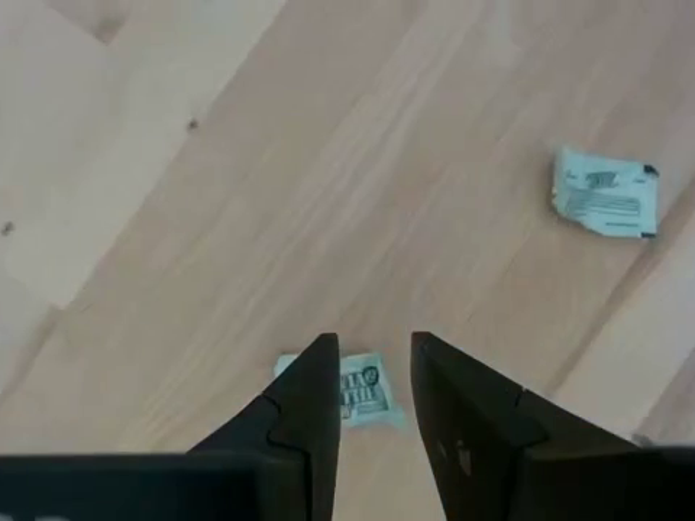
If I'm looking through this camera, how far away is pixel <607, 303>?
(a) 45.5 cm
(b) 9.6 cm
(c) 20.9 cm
(c)
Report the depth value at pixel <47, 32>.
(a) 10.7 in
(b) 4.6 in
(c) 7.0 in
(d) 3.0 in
(c)
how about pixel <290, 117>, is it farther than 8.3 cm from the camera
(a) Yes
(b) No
(a)
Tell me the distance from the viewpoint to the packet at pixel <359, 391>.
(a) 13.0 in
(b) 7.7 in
(b)
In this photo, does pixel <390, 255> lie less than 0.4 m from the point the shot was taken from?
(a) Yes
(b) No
(a)
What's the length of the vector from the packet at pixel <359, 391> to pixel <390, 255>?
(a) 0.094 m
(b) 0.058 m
(b)
